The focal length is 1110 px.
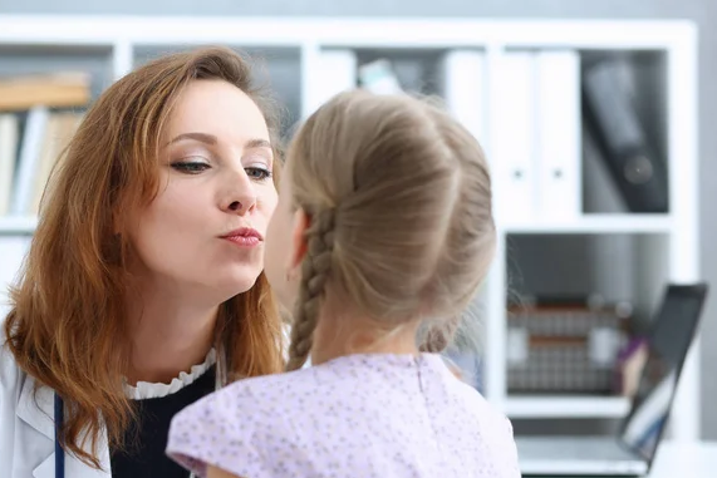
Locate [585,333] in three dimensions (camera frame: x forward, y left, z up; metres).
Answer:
(2.69, -0.55, -0.23)

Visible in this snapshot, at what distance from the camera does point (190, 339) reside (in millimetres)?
1410

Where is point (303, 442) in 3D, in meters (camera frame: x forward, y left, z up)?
(0.88, 0.04, -0.16)

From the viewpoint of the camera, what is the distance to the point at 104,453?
1282mm

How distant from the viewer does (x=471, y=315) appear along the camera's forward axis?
3.73 ft

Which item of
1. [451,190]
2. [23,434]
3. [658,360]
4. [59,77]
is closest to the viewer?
[451,190]

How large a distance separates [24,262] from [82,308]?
158 millimetres

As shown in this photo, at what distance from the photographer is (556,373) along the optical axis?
2709 millimetres

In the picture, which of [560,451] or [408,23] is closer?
[560,451]

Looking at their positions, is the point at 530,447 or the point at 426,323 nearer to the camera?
the point at 426,323

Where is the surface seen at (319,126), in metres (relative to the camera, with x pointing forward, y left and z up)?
(0.94, 0.03, 0.10)

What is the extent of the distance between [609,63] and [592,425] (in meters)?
1.02

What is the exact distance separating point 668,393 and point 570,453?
0.22 meters

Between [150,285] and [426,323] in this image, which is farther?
[150,285]

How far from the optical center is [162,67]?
52.8 inches

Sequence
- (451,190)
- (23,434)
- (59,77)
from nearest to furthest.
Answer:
(451,190), (23,434), (59,77)

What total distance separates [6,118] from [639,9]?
5.82ft

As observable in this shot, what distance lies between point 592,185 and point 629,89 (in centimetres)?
29

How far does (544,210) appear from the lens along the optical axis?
261 cm

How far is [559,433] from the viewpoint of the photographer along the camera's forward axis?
10.2 feet

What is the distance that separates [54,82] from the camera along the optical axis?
8.41 feet

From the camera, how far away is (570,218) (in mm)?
2614

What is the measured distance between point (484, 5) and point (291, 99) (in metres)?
0.63
